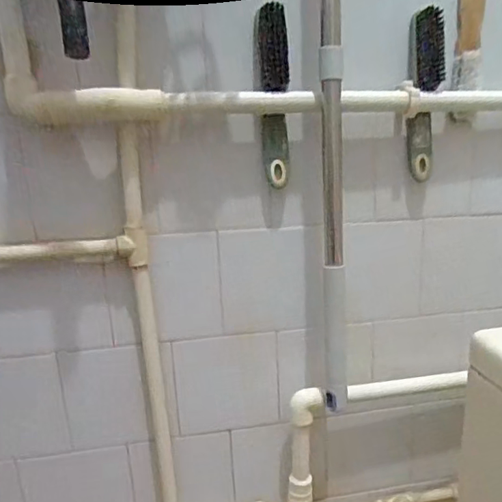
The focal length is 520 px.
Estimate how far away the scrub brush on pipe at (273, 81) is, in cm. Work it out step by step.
Edge pixels: (268, 1), (278, 189)
True span parallel to the image plane ≈ 23.7 cm
Span in the image = sqrt((278 - 268)^2 + (189 - 1)^2) = 188 px
Distance = focal length * true span / span in the image = 520 * 23.7 / 188 = 65.6 cm
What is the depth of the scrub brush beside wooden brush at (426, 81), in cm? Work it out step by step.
Edge pixels: (429, 5), (423, 181)
True span parallel to the image plane ≈ 23.6 cm
Span in the image = sqrt((429 - 423)^2 + (181 - 5)^2) = 176 px
Distance = focal length * true span / span in the image = 520 * 23.6 / 176 = 69.7 cm
